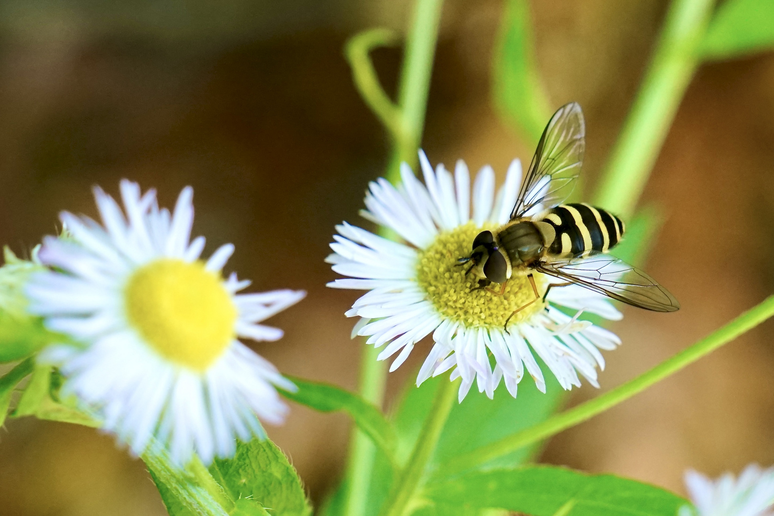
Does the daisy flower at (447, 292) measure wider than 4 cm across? No
